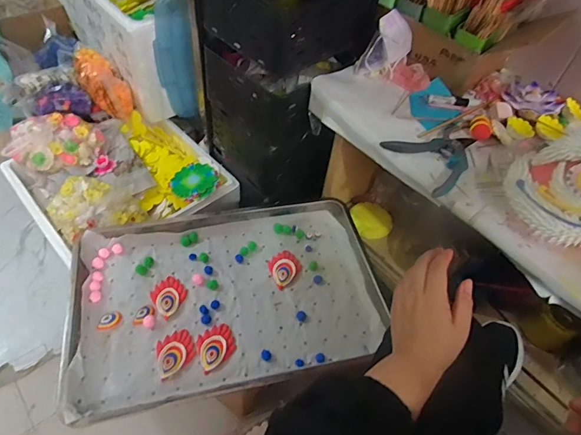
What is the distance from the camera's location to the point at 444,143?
29.67 inches

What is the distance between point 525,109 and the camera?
835mm

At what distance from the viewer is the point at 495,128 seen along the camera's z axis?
2.618 feet

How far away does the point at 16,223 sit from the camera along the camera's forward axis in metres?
1.264

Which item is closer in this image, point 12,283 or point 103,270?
point 103,270

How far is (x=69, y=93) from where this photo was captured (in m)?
1.136

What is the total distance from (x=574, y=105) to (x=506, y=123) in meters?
0.183

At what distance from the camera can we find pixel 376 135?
0.769 metres

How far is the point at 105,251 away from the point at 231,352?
354mm

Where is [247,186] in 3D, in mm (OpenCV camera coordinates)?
(-120, -86, 1141)

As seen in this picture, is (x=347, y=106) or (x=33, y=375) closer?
(x=347, y=106)

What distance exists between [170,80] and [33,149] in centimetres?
41.0

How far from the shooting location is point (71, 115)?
115.6 centimetres

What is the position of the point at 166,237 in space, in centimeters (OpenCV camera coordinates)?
(-27.8, 4.5, 91.2)

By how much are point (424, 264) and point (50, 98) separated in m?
1.135

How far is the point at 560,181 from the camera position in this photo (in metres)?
0.605

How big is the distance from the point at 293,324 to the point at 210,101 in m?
0.595

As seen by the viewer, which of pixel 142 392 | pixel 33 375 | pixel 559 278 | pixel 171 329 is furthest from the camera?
pixel 33 375

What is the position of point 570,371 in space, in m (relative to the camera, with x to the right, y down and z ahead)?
(0.598, 0.329, 0.869)

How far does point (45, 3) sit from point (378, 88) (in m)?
1.545

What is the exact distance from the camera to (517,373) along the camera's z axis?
0.862m

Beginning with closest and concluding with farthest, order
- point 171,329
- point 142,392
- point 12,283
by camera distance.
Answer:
1. point 142,392
2. point 171,329
3. point 12,283

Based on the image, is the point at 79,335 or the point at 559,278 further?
the point at 79,335
